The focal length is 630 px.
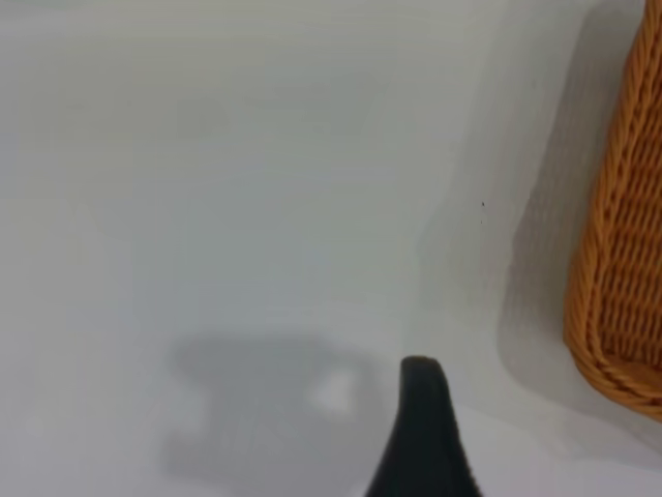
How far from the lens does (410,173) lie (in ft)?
1.449

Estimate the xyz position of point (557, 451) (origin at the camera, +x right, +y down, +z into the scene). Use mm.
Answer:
(140, 125, 408)

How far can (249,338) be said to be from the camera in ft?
1.349

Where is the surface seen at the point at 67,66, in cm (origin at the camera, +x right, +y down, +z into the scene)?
(-18.7, -13.1, 44.2)

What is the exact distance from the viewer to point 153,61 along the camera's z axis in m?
0.447

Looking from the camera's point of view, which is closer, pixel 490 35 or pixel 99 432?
pixel 99 432

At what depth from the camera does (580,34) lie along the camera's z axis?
1.554 ft

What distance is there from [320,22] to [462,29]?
10.5cm

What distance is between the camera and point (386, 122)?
44.9 cm

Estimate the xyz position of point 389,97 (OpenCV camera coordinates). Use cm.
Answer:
(3.7, -11.3, 45.3)

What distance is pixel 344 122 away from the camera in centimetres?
44.7

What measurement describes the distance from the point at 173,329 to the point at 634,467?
0.308 metres

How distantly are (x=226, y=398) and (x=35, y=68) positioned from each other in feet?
0.856

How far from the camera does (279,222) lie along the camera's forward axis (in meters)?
0.429

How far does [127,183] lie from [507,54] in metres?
0.285

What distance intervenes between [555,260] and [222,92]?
258 mm

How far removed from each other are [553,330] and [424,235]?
10.6cm

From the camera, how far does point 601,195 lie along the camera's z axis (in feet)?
1.173

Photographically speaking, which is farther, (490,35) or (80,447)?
(490,35)

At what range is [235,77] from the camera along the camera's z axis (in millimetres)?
449
